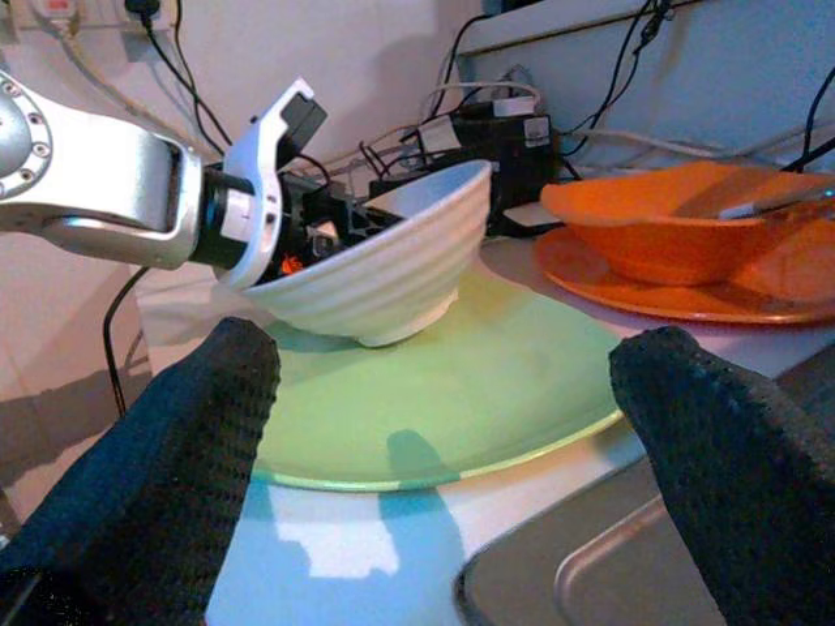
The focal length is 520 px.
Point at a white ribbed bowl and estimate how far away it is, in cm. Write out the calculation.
Location: (379, 292)
Endpoints: (305, 329), (489, 202)
Span in the image = sqrt((489 - 305)^2 + (329 - 202)^2) = 224 px
Actual span: about 11.9 cm
Depth = focal length * actual span / span in the image = 520 * 11.9 / 224 = 27.6 cm
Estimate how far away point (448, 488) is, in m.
0.195
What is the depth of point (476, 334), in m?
0.298
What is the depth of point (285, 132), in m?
0.277
